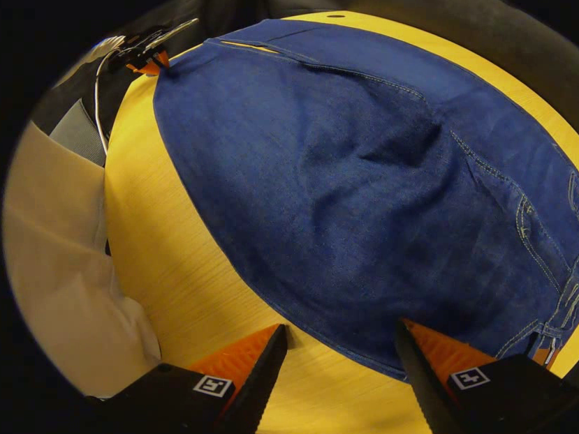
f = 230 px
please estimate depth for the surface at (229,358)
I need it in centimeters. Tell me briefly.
Looking through the camera, the surface at (229,358) is about 9.4 cm away.
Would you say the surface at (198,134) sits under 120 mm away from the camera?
No
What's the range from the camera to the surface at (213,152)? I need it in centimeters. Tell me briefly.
In this image, the depth of the surface at (213,152) is roughly 19.4 cm.
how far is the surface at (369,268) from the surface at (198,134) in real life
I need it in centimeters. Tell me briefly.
Measured point to point, the surface at (198,134) and the surface at (369,268) are 21.4 cm apart.
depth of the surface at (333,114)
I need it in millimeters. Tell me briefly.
From where the picture was taken, the surface at (333,114) is about 174 mm away.
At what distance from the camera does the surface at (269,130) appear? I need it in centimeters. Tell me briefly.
The range from the camera to the surface at (269,130) is 18.4 cm.
